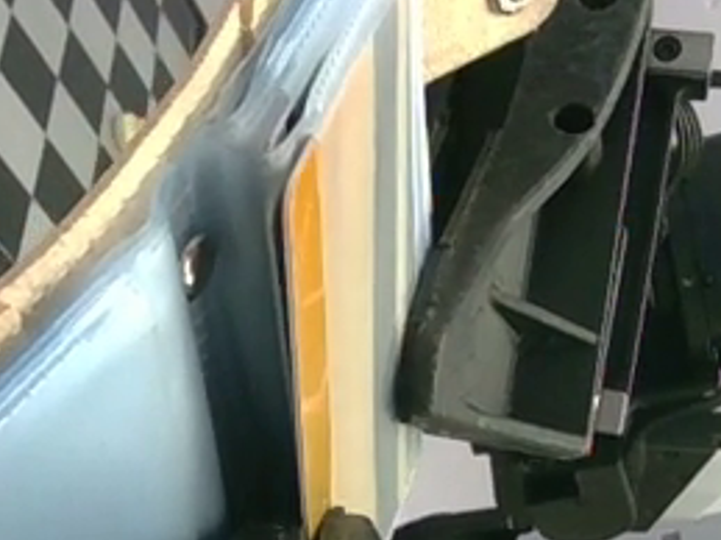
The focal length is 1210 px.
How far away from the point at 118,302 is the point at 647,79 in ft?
0.611

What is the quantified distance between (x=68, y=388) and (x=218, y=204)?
2.6 cm

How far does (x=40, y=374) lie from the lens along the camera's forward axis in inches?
3.85

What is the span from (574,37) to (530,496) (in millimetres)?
175

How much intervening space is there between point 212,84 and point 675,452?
0.948 ft

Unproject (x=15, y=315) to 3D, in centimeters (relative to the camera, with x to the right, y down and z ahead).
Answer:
(-2.9, 0.4, 9.9)

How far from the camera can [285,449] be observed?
0.129 metres

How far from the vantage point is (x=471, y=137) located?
0.822 feet

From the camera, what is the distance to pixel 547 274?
9.70 inches

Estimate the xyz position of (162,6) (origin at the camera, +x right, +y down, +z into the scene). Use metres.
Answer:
(-0.108, -0.141, 0.662)

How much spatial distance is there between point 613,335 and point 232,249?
0.153m

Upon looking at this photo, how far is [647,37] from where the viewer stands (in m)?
0.256

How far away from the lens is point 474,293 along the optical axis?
0.630 ft

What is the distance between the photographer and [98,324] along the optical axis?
0.103 meters

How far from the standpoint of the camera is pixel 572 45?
244 mm

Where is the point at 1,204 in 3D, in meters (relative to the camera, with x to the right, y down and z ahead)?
(-0.131, -0.023, 0.439)

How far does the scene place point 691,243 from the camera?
326 millimetres
